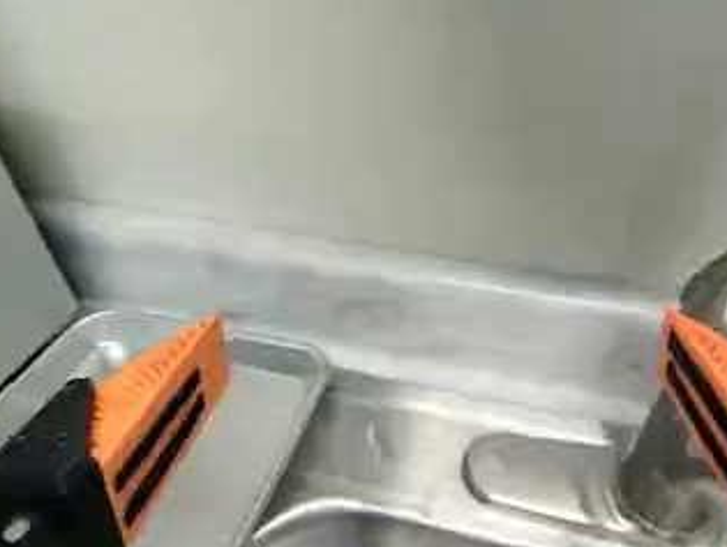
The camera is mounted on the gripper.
Query: Nearer to camera: point (208, 388), or the tray seen at (204, 529)?
Result: Point (208, 388)
Query: For this image, determine the depth of the tap seen at (661, 460).
Result: ~31.4 centimetres
Query: Work out how far point (605, 345) is from the camera's viewpoint.
Result: ~40.4 centimetres
Query: In three-dimensional space, how far apart are the tray seen at (204, 529) and point (605, 345)?
Result: ~30.2 centimetres
Query: farther from camera: point (520, 220) or point (40, 490)?
Result: Point (520, 220)
